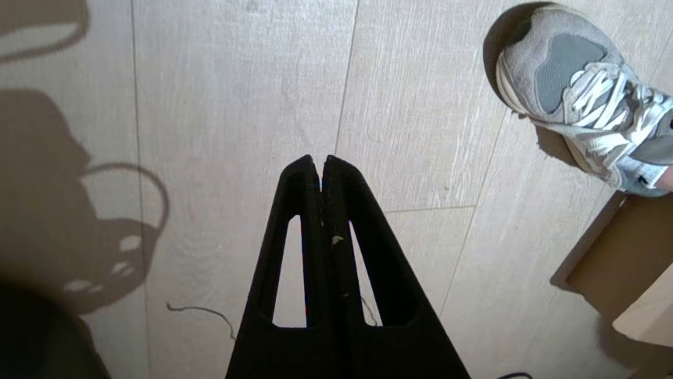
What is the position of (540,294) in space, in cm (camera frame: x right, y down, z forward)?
(32.3, 17.0, 84.7)

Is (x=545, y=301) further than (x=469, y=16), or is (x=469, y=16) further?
(x=545, y=301)

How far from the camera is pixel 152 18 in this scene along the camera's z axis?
0.414 metres

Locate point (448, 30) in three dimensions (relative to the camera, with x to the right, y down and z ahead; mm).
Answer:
(114, -165, 537)

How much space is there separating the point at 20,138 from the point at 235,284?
0.941ft

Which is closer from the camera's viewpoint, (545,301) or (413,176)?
(413,176)

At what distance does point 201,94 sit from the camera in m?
0.464

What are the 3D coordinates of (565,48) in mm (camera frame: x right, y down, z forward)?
(222, -138, 519)

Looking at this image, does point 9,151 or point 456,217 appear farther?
point 456,217

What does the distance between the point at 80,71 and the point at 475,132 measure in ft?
1.441

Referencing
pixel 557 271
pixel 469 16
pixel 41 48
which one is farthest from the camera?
pixel 557 271

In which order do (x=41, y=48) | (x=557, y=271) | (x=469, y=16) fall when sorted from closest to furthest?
(x=41, y=48) < (x=469, y=16) < (x=557, y=271)

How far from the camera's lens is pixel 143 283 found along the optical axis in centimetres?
54.3

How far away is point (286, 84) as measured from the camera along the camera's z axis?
495 millimetres

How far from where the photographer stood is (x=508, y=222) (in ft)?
2.392

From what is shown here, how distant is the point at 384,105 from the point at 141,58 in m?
0.257

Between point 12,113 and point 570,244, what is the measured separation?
768mm

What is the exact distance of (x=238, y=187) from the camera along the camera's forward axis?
0.532 metres

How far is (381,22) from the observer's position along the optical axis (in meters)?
0.502

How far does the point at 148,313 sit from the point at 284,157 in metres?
0.244

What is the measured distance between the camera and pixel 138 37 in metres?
0.417

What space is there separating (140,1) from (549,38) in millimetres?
387

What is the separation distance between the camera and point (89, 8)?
0.391 m
